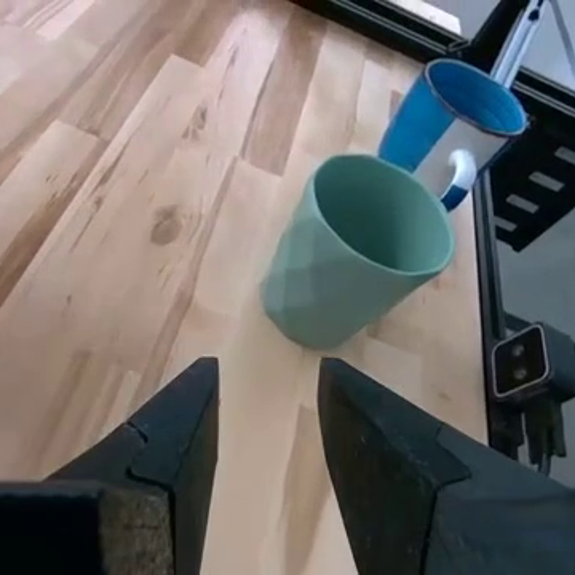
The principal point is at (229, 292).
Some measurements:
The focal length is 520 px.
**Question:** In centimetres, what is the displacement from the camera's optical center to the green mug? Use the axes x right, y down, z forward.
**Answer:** [5.5, -2.4, 26.2]

